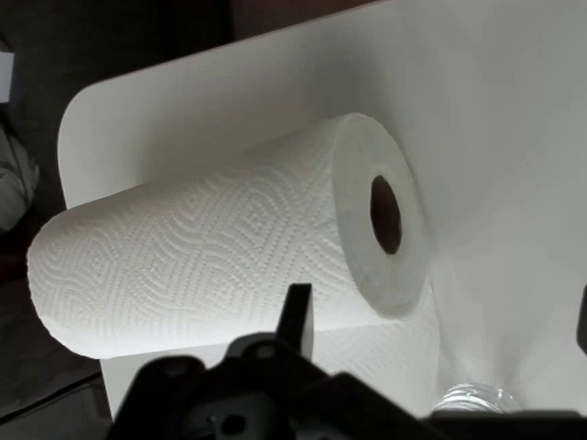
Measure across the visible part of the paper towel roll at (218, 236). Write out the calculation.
Actual span ≈ 29.7 cm
Endpoints: (28, 253), (421, 219)
Span in pixels = √((421 - 28)² + (253 - 219)²) = 394 px
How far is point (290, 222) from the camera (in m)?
0.25
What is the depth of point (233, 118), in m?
0.41
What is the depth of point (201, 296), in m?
0.30
